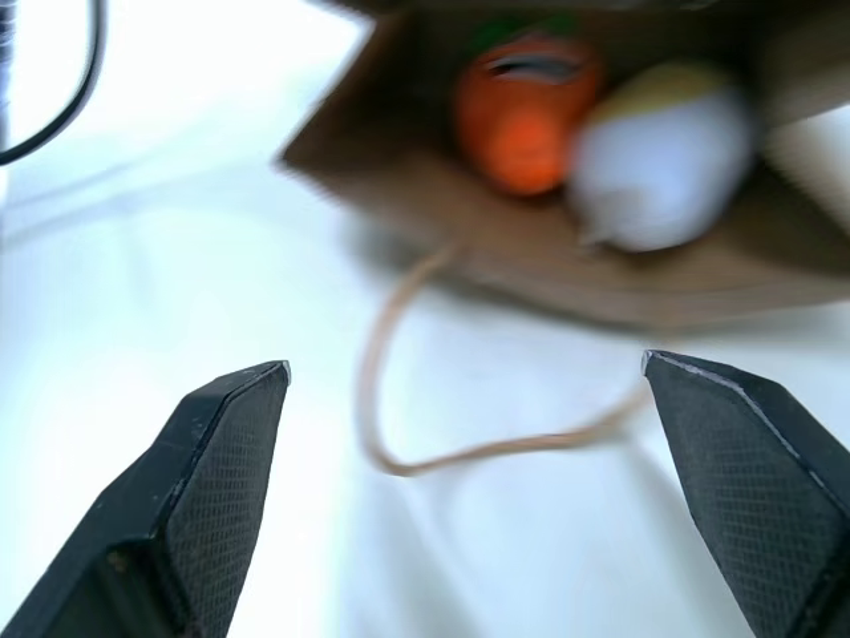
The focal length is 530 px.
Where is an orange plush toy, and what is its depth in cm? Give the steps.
Position in the image: (526, 93)
Opposite edges: (460, 81), (580, 123)
Span in pixels = √((580 − 460)² + (123 − 81)²) = 127 px
Actual span ≈ 5.1 cm
Depth = focal length × actual span ÷ span in pixels = 530 × 5.1 ÷ 127 = 21.3 cm
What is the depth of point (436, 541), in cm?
15.7
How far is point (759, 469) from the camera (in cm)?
6.9
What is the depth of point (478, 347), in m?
0.194
